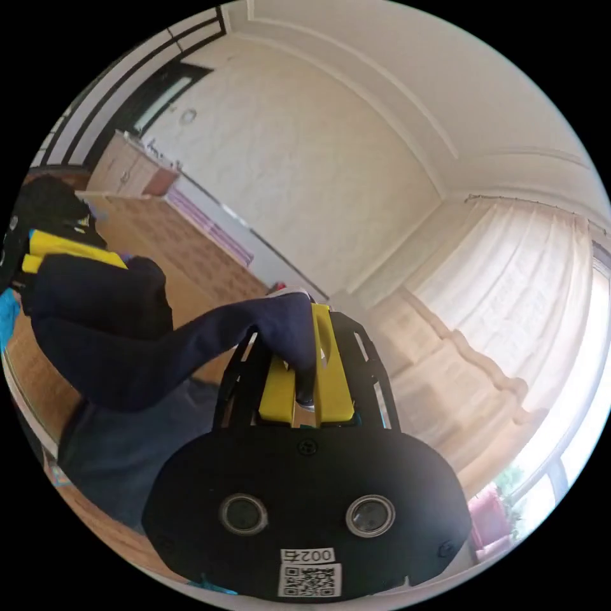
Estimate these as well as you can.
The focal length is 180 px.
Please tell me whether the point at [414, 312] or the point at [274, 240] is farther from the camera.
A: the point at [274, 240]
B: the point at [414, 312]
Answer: A
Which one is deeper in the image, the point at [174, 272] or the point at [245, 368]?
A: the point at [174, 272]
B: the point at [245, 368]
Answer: A
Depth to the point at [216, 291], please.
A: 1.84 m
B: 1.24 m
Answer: B
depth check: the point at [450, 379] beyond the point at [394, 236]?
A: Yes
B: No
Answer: B
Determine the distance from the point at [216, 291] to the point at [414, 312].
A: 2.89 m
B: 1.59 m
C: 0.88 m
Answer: B
